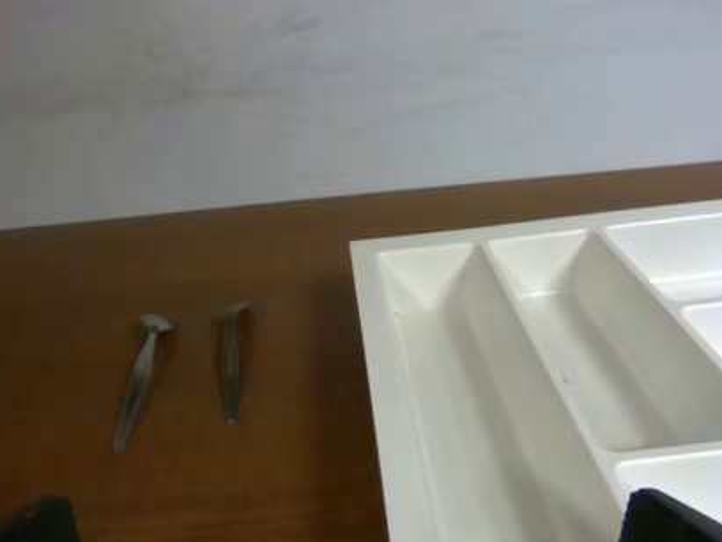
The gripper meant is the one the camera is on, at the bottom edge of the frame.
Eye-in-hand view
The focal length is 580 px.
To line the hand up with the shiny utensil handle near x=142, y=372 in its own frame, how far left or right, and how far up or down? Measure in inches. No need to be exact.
6 in left, then 5 in down
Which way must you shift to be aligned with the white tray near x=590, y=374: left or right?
right
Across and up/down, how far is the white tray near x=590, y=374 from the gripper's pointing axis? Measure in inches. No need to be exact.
6 in right, then 5 in down
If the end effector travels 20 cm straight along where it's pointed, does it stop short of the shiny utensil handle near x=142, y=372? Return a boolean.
true
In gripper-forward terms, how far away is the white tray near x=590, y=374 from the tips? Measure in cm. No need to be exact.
24 cm
